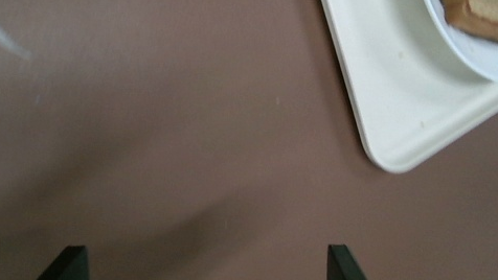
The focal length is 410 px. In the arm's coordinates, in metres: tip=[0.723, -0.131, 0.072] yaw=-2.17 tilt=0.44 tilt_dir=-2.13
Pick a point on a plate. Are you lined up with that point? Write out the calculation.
Plate: pixel (497, 62)
Going straight down, the gripper lands at: (160, 202)
Gap right in the picture: about 0.272 m
Gap up in the picture: about 0.079 m
Picture right, in the arm's axes = (cos(yaw), sin(yaw)) = (cos(-2.17), sin(-2.17)) = (-0.564, -0.826)
Picture up, in the arm's axes = (-sin(yaw), cos(yaw)) = (0.826, -0.564)
Move = gap right * picture right + gap up * picture up = 0.272 * (-0.564, -0.826) + 0.079 * (0.826, -0.564) = (-0.088, -0.269) m
Target = tip + move = (0.723, -0.131) + (-0.088, -0.269) = (0.635, -0.400) m
Length of the move = sqrt((-0.088)^2 + (-0.269)^2) = 0.283 m
Lined up (within 0.02 m)? 0.283 >= 0.02, so no
